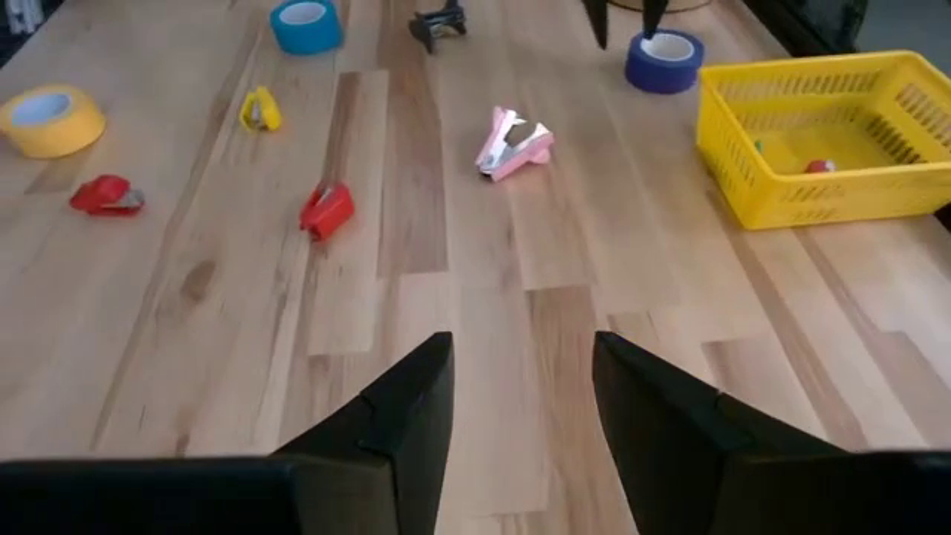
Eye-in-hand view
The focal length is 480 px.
Query: Sideways adjustment for the yellow basket near 853,110?
A) right by 261 mm
B) left by 261 mm
Result: A)
Query: Please tell me how far I should go up or down in the gripper's frame to center on the pink stapler remover near 502,156.
Result: up by 9 mm
Query: The pink stapler remover near 502,156: still ahead of the fingertips after they advance 100 mm in the direction they face?
A) Yes
B) No
Result: A)
Query: up or down, end-effector frame, gripper line to the yellow basket near 853,110, how far
A) up by 40 mm
B) down by 40 mm
Result: A)
Query: How far must the jaws travel forward to reach the level of the yellow basket near 853,110?
A) 275 mm
B) 419 mm
Result: A)
